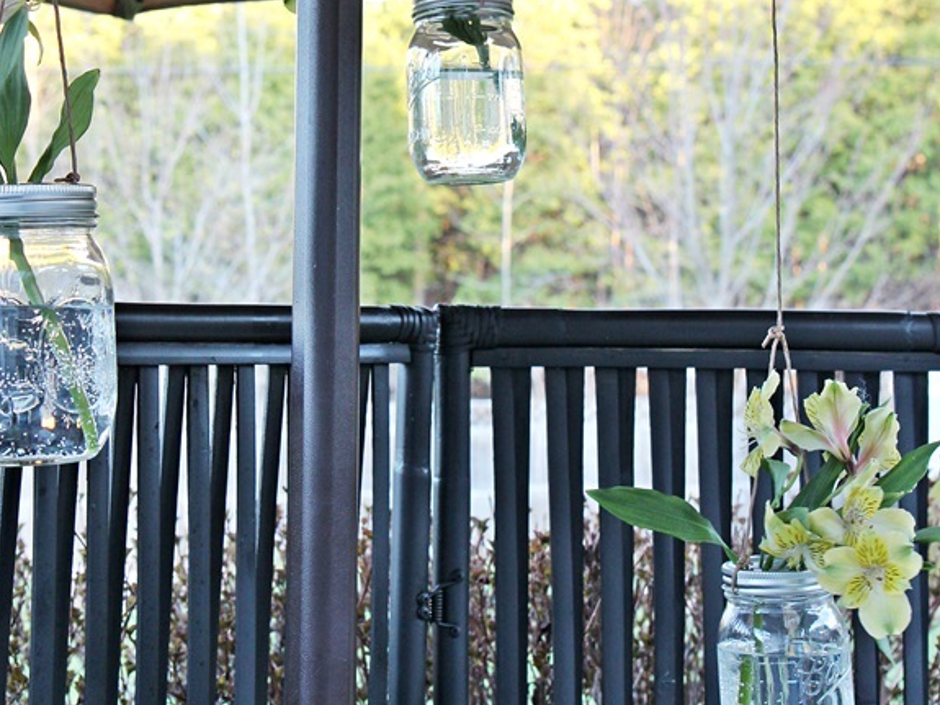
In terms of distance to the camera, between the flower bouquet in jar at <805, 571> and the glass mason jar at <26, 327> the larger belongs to the flower bouquet in jar.
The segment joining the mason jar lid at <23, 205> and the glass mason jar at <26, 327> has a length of 6 centimeters.
